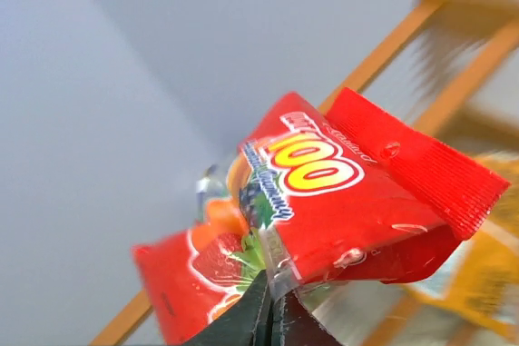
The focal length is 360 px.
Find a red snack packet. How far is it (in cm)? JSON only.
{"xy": [346, 186], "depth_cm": 13.2}
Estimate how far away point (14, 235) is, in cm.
35.4
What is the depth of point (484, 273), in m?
0.35
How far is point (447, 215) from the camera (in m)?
0.12
